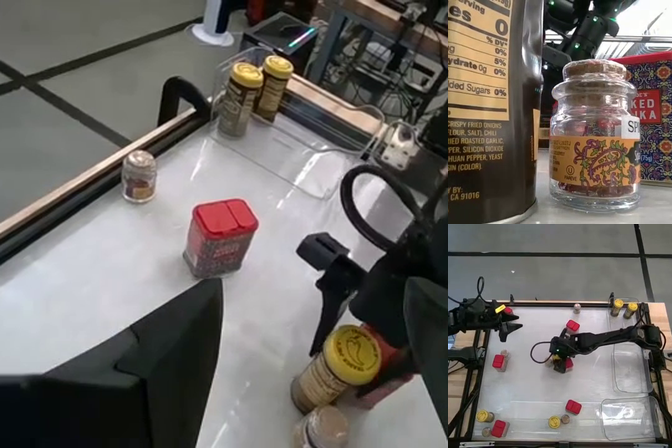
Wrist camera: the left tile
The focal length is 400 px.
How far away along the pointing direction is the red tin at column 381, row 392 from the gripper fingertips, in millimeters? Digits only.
214
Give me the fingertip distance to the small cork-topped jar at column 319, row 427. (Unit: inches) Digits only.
11.1
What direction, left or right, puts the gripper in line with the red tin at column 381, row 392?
right
